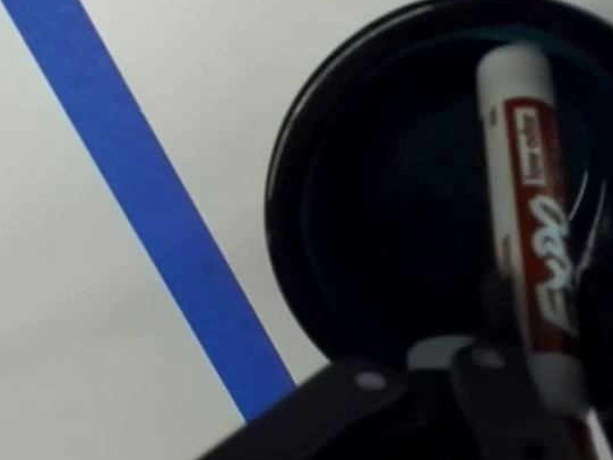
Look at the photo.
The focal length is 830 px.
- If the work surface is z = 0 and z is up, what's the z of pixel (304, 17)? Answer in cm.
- Pixel (304, 17) is 0.0cm above the work surface.
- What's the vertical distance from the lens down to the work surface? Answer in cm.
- The lens's height over the work surface is 27.5cm.
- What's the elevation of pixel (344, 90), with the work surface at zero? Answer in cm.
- Measured up from the work surface, pixel (344, 90) is at 8.7cm.
